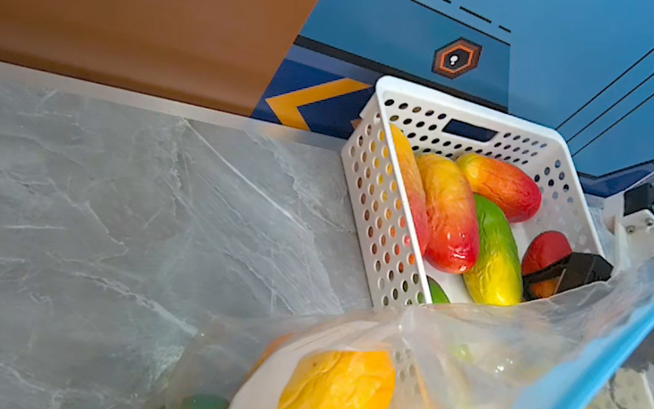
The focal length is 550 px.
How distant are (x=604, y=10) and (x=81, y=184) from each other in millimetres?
426

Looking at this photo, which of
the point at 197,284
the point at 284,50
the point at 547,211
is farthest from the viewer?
the point at 547,211

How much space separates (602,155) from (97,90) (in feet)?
1.833

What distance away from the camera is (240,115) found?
524 millimetres

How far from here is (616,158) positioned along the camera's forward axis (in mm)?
683

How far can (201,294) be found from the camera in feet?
1.323

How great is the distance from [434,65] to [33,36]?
0.288 meters

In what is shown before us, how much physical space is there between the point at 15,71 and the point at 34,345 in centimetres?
17.4

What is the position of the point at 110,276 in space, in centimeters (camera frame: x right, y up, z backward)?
(-12.9, -4.6, -38.5)

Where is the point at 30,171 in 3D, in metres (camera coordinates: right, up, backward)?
(-0.173, 0.014, -0.397)

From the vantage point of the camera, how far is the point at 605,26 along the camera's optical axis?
0.478 m

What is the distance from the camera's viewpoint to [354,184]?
50.4 cm

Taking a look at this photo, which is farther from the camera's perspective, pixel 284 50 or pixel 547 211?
pixel 547 211

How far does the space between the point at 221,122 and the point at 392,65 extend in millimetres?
148

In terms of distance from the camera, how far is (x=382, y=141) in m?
0.472

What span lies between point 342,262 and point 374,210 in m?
0.050

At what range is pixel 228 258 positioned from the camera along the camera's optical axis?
42.6 cm

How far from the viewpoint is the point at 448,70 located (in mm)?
508

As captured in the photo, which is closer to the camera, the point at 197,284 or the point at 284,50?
the point at 197,284

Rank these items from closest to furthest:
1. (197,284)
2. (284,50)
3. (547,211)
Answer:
(197,284) < (284,50) < (547,211)

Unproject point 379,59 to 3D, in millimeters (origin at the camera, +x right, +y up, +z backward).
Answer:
(50, 112, -488)

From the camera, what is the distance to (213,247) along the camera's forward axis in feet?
1.397
